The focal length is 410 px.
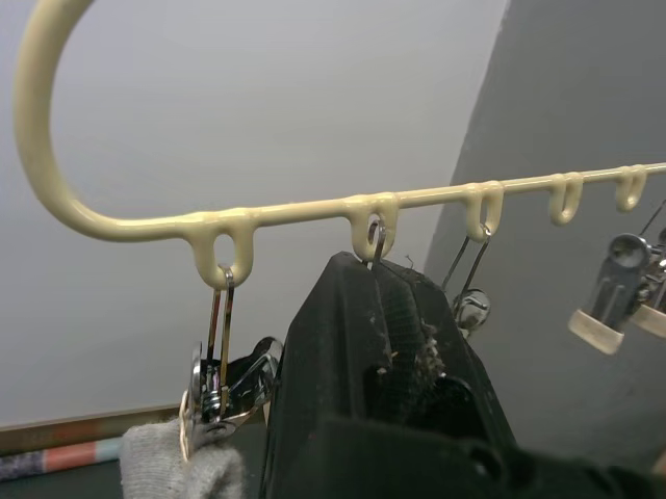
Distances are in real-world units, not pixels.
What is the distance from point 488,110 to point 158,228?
0.955 meters

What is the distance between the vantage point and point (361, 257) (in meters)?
0.102

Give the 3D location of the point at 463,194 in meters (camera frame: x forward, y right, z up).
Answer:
(0.118, 0.037, 0.015)

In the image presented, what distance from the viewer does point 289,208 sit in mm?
100

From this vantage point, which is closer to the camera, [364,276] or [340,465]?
[340,465]

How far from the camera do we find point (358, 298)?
7.3cm

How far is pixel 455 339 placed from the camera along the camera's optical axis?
6.8 cm

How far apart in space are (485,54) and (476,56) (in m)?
0.026

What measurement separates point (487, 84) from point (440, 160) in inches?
7.46

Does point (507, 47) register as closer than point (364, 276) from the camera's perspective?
No

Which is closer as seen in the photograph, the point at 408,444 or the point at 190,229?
the point at 408,444

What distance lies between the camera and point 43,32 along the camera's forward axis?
0.243ft

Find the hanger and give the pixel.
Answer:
[136, 225]

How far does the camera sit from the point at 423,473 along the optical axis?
0.162ft

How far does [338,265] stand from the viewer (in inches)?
3.28

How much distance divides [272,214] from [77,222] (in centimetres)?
4.1

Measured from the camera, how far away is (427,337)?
0.067 metres

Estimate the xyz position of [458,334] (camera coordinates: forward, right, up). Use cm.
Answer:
(7.0, 2.1, -1.5)
